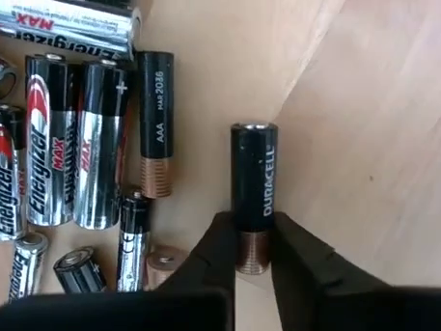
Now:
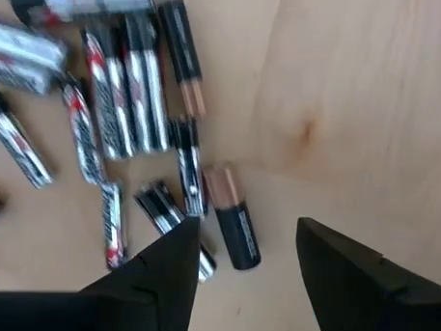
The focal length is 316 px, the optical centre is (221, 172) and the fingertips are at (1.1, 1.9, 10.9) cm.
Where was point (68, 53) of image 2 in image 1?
[3, 78]
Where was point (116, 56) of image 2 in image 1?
[67, 106]
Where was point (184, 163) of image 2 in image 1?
[126, 246]
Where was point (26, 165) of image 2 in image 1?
out of view
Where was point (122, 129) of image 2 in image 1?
[54, 194]
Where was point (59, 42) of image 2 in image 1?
out of view
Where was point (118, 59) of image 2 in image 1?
[69, 111]
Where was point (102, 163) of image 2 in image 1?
[23, 221]
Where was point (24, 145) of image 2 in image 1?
out of view
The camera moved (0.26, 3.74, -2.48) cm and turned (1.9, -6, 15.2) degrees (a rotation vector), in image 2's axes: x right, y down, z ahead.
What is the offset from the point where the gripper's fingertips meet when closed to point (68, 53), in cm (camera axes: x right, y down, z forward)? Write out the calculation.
Same point in image 1: (3, 78)
Lens distortion: small
With the camera's turn undone = (3, 78) rotated by (-1.9, 6, -15.2) degrees = (36, 147)
Shift in y = 147 − 53 = 94 px
Pixels from centre = 147 − 172 = -25 px
Depth = (focal length × move down − pixels from centre × move ahead) ÷ shift = (316 × 3.74 − (-25) × (-2.48)) ÷ 94 = (1181.84 − 62) ÷ 94 = 1119.84 ÷ 94 = 11.9 cm
Right of the camera = (x − centre x) × depth ÷ focal length = (68 − 221) × 11.9 ÷ 316 = -5.8 cm
Down from the camera = (y − centre y) × depth ÷ focal length = (53 − 172) × 11.9 ÷ 316 = -4.5 cm
Offset = (right, down, depth) − fingertips = (-5.8, -4.5, 11.9) − (1.1, 1.9, 10.9) = (-6.9, -6.4, 1.0) cm
If I closed now, would that point be between the fingertips? no
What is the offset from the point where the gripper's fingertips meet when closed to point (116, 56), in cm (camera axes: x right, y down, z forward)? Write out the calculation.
Same point in image 1: (67, 106)
Lens distortion: small
With the camera's turn undone = (67, 106) rotated by (-1.9, 6, -15.2) degrees = (97, 156)
Shift in y = 156 − 56 = 100 px
Pixels from centre = 156 − 172 = -16 px
Depth = (focal length × move down − pixels from centre × move ahead) ÷ shift = (316 × 3.74 − (-16) × (-2.48)) ÷ 100 = (1181.84 − 39.68) ÷ 100 = 1142.16 ÷ 100 = 11.4 cm
Right of the camera = (x − centre x) × depth ÷ focal length = (116 − 221) × 11.4 ÷ 316 = -3.8 cm
Down from the camera = (y − centre y) × depth ÷ focal length = (56 − 172) × 11.4 ÷ 316 = -4.2 cm
Offset = (right, down, depth) − fingertips = (-3.8, -4.2, 11.4) − (1.1, 1.9, 10.9) = (-4.9, -6.1, 0.5) cm
If I closed now, would that point be between the fingertips? no
